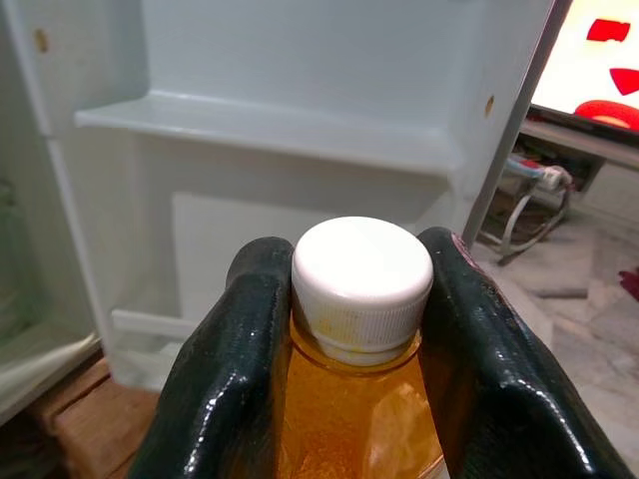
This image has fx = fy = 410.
The photo places the orange bottle @ (353, 418) at a depth of 8.8 centimeters.
A straight line from the orange bottle @ (353, 418) to the surface at (265, 270) would be 4.0 centimeters long.
Between the surface at (323, 106) and the surface at (130, 280), the one that comes first in depth is the surface at (323, 106).
The real-world distance between the surface at (130, 280) and the surface at (323, 106) is approximately 29.0 centimeters.
The real-world distance between the surface at (622, 348) and the surface at (103, 81) is approximately 134.6 centimeters.
Looking through the camera, the surface at (622, 348) is about 110.8 centimeters away.
